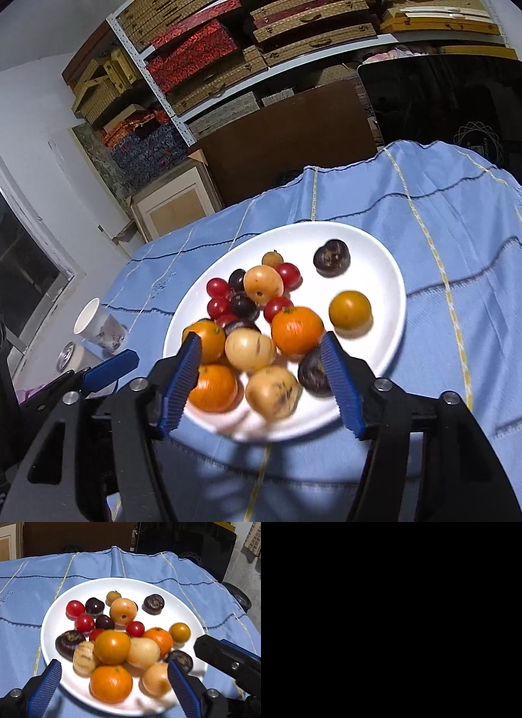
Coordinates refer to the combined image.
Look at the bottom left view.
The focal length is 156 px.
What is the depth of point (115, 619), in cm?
23.7
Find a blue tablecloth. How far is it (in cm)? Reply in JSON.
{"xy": [10, 611], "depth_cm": 26.3}
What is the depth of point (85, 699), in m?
0.142
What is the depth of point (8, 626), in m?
0.236
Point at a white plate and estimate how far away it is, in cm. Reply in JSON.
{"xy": [176, 612], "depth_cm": 28.4}
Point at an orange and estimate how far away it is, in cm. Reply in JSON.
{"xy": [111, 684], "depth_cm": 14.8}
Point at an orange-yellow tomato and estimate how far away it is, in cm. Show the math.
Position in the image: (113, 647)
Opposite edges: (94, 643), (128, 652)
Span in pixels = √((128 - 94)² + (652 - 643)²) = 35 px
Physical span ≈ 3.8 cm
Distance from the camera = focal length · physical span / span in pixels = 156 · 3.8 / 35 = 16.9 cm
